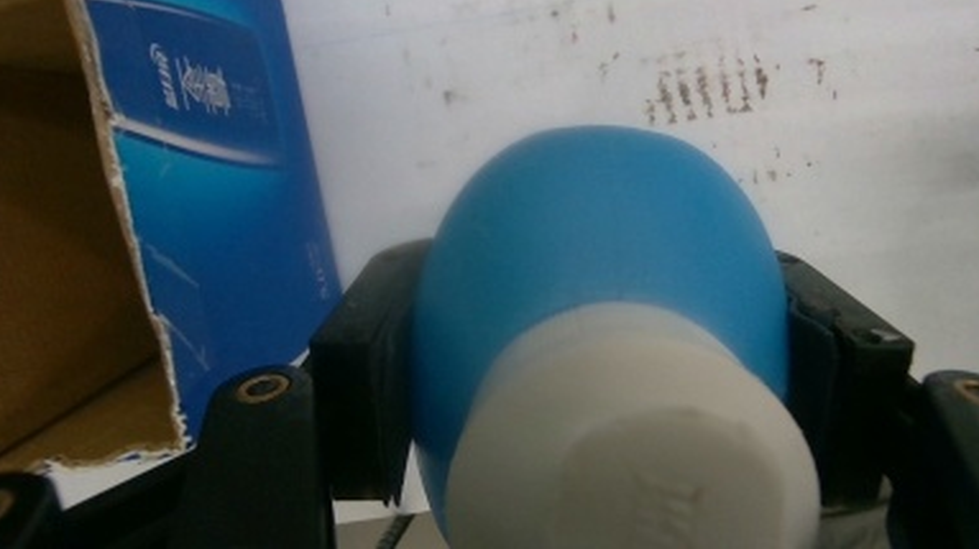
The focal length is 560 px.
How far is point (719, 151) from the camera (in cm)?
32.6
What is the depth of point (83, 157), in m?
0.27
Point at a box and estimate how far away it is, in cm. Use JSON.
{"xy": [159, 287], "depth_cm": 17.4}
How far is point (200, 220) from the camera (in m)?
0.20
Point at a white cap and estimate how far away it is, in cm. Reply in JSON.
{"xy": [635, 450], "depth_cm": 5.3}
